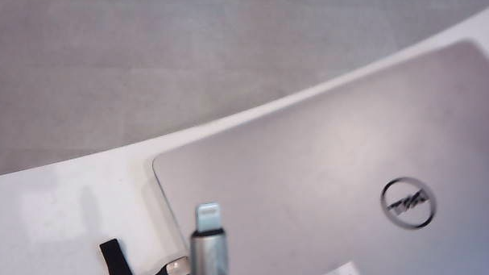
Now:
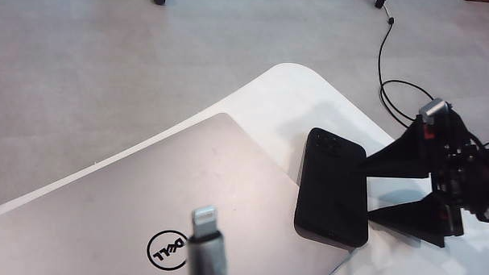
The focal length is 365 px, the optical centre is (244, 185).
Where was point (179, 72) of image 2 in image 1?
[326, 13]
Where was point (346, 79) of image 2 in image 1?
out of view
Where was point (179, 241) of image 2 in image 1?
[420, 193]
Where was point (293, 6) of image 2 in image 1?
out of view
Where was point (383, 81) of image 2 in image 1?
out of view
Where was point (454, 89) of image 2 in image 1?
out of view
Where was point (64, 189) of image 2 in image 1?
[285, 111]
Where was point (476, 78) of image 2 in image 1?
out of view
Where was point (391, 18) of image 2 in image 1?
out of view
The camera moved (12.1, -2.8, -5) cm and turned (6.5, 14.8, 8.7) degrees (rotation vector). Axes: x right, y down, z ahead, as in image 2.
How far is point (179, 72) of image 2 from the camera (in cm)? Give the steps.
In image 1: (326, 13)
Lens distortion: small
Corrected for the turn = (326, 13) rotated by (-6.5, -14.8, -8.7) degrees = (207, 61)
Shift in x = 207 - 179 = 28 px
Pixels from centre = 207 - 244 = -37 px
Depth = (focal length · move right - pixels from centre · move ahead) / shift = (365 · 12.1 - (-37) · (-5)) / 28 = (4416.5 - 185) / 28 = 4231.5 / 28 = 151.1 cm
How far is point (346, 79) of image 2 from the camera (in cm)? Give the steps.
In image 1: out of view, so can't triangulate
Depth by eye ≈ 172.4 cm
